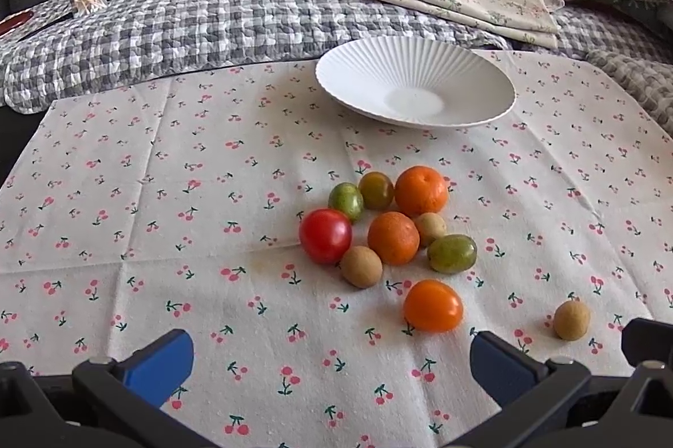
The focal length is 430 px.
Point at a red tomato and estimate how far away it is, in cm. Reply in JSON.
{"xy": [326, 232], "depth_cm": 28.6}
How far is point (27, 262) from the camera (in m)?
0.296
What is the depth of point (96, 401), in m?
0.074
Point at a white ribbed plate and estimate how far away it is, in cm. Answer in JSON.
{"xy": [418, 83], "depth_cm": 47.0}
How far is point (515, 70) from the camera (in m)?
0.508
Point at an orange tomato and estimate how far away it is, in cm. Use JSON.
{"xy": [434, 307], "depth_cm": 25.0}
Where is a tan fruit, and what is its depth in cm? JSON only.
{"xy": [361, 266], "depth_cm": 27.6}
